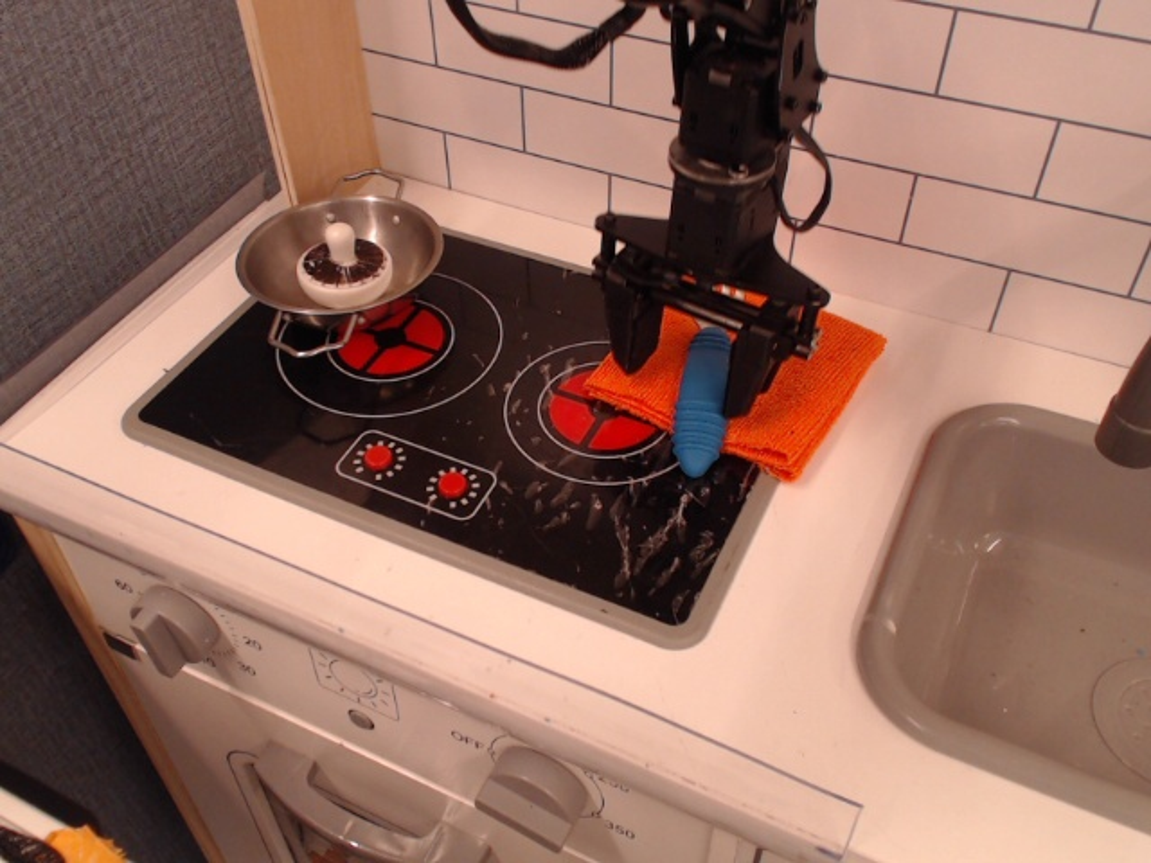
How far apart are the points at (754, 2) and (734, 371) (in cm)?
15.2
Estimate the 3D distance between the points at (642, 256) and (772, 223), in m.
0.054
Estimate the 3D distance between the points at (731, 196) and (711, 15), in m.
0.072
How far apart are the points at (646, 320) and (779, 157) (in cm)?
9.2
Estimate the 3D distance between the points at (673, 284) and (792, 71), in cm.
10.6
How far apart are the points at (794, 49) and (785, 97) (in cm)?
1.7
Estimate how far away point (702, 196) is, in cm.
40.9
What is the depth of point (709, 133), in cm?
39.2
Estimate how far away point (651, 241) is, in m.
0.442
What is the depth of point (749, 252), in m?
0.434
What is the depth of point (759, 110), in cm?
38.3
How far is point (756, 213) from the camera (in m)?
0.422
